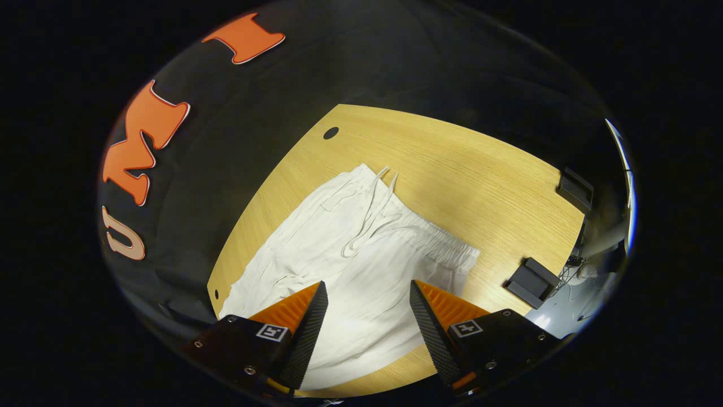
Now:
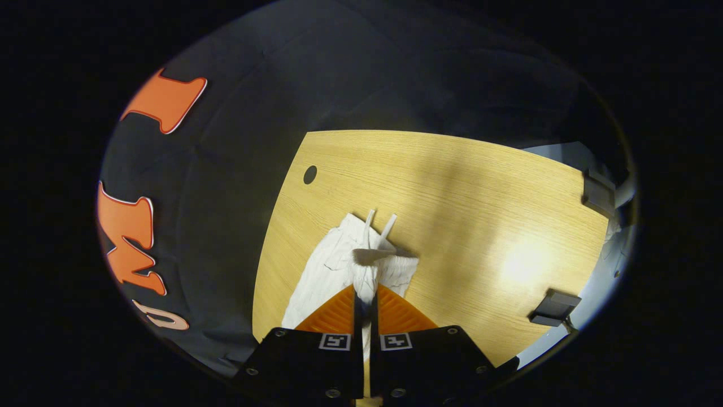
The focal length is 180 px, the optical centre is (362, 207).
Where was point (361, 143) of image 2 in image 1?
[388, 116]
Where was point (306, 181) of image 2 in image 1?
[325, 137]
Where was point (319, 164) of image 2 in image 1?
[342, 126]
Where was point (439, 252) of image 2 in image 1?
[434, 203]
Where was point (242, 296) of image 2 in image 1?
[215, 236]
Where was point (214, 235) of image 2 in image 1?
[218, 162]
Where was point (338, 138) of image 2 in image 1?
[368, 109]
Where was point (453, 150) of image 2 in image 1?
[463, 133]
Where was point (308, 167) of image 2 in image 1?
[331, 127]
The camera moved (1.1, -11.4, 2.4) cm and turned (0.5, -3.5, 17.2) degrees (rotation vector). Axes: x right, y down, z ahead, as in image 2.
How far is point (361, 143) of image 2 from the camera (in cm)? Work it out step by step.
In image 1: (388, 116)
Lens distortion: too large to triangulate
Depth ≈ 39.1 cm
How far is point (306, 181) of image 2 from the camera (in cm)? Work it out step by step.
In image 1: (325, 137)
Lens distortion: too large to triangulate
Depth ≈ 48.0 cm
